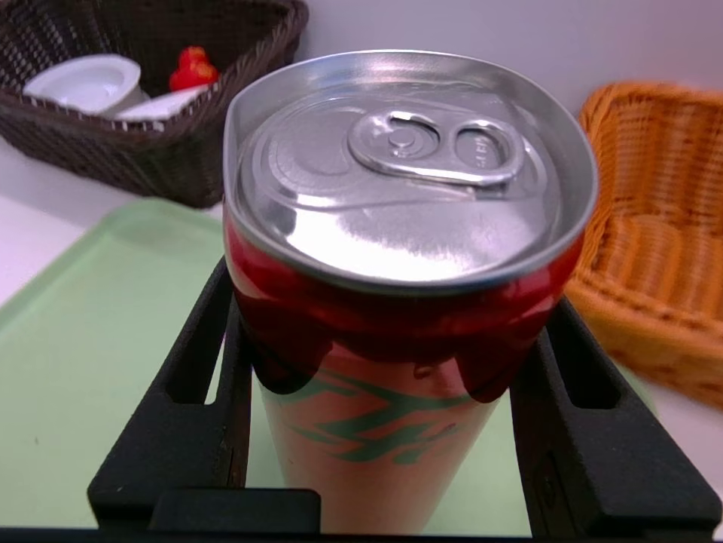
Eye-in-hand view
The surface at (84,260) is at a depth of 13.7 in.
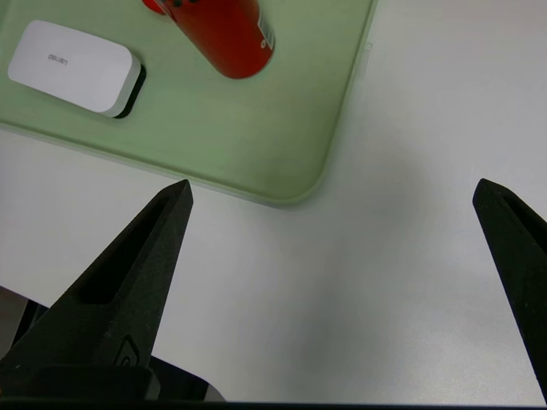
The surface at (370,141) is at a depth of 10.5 in.
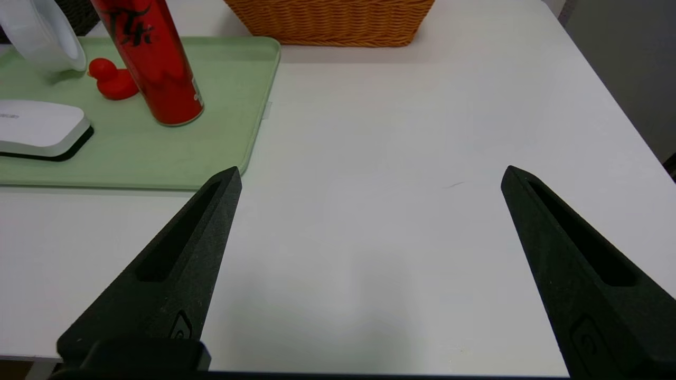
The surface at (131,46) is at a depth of 11.8 in.
